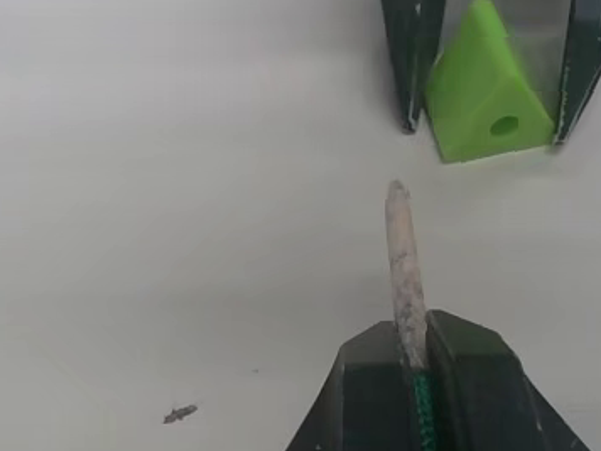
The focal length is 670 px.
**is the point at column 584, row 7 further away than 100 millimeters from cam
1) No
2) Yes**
2

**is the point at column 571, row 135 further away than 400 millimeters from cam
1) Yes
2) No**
2

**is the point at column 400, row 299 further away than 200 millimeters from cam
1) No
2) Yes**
1

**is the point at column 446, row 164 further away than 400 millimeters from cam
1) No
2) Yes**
1

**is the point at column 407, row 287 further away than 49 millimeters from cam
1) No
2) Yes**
2

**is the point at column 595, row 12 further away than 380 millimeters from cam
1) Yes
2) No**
2

